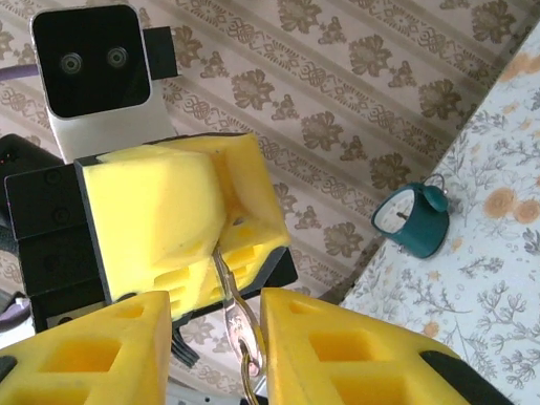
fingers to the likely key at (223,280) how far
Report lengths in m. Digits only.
0.008

